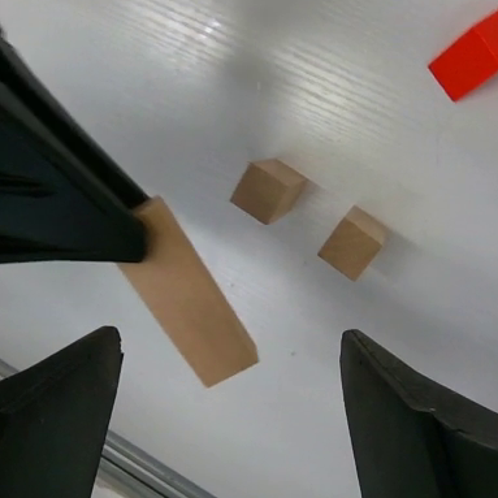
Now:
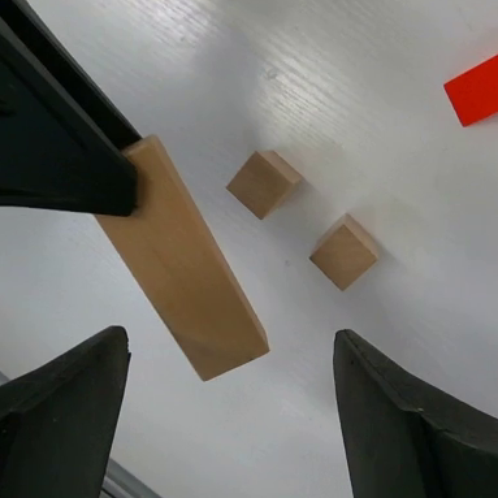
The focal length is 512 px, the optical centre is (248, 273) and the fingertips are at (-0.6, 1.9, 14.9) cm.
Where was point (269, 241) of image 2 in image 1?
[276, 244]
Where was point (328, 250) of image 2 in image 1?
[334, 244]
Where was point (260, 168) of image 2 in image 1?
[258, 178]
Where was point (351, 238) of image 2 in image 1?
[354, 230]
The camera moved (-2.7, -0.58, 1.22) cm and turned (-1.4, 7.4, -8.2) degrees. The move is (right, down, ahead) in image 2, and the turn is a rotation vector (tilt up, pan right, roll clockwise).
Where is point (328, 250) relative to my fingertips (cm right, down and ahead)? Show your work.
Same point in image 1: (334, 244)
Lens distortion: small
Corrected for the turn = (334, 244) rotated by (1.4, -7.4, 8.2) degrees = (271, 240)
Disparity in x = 271 - 328 = -57 px
Pixels from centre = 271 - 248 = 23 px
Depth = (focal length * move right - pixels from centre * move ahead) / disparity = (512 * (-2.7) - 23 * 1.22) / (-57) = (-1382.4 - 28.06) / (-57) = -1410.46 / (-57) = 24.7 cm
Right of the camera = (x - centre x) * depth / focal length = (328 - 248) * 24.7 / 512 = 3.9 cm
Down from the camera = (y - centre y) * depth / focal length = (250 - 273) * 24.7 / 512 = -1.1 cm
Offset = (right, down, depth) - fingertips = (3.9, -1.1, 24.7) - (-0.6, 1.9, 14.9) = (4.5, -3.0, 9.8) cm
Between the fingers? no
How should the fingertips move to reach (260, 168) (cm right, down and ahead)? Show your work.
Same point in image 1: (258, 178)
Lens distortion: small
Corrected for the turn = (258, 178) rotated by (1.4, -7.4, 8.2) degrees = (206, 162)
Disparity in x = 206 - 260 = -54 px
Pixels from centre = 206 - 248 = -42 px
Depth = (focal length * move right - pixels from centre * move ahead) / disparity = (512 * (-2.7) - (-42) * 1.22) / (-54) = (-1382.4 - (-51.24)) / (-54) = -1331.16 / (-54) = 24.7 cm
Right of the camera = (x - centre x) * depth / focal length = (260 - 248) * 24.7 / 512 = 0.6 cm
Down from the camera = (y - centre y) * depth / focal length = (168 - 273) * 24.7 / 512 = -5.1 cm
Offset = (right, down, depth) - fingertips = (0.6, -5.1, 24.7) - (-0.6, 1.9, 14.9) = (1.2, -7.0, 9.8) cm
Between the fingers? no
